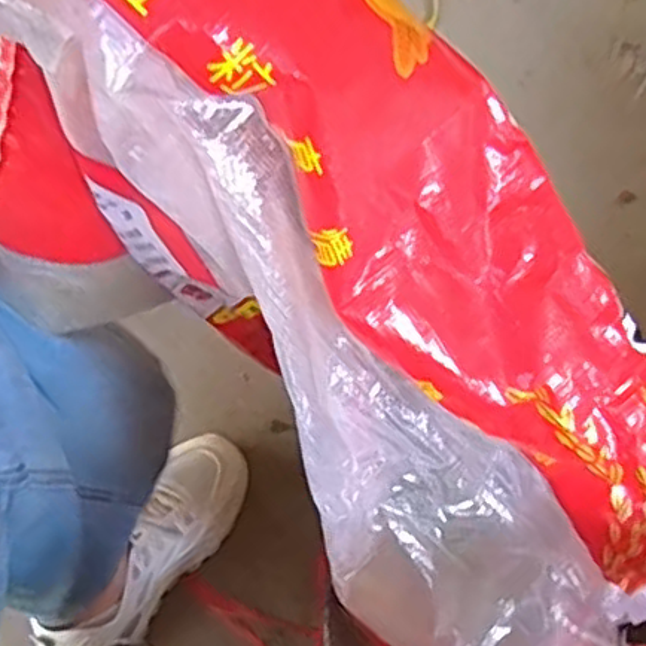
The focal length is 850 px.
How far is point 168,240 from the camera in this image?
1.249 ft

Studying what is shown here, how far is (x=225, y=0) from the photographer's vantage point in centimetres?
25.7

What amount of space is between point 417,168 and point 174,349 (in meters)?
0.566

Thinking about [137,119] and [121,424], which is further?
[121,424]

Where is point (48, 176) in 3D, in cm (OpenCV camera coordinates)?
(-11.3, -5.9, 37.2)

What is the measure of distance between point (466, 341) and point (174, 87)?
15.5cm

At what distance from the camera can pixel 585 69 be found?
972 mm

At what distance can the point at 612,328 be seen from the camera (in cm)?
37.0

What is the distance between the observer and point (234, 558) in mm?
773

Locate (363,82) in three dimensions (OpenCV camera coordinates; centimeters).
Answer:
(1.4, -7.6, 28.6)

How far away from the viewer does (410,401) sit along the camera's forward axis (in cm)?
40.6

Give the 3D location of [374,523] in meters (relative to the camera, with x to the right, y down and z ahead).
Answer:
(0.028, 0.107, 0.444)

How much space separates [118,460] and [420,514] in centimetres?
24.2

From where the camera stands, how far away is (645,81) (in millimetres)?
960

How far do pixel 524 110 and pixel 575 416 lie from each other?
656mm

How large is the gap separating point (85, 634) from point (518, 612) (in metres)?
0.364

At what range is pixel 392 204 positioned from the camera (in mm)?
321

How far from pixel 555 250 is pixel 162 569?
481 mm

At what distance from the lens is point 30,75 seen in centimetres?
33.7
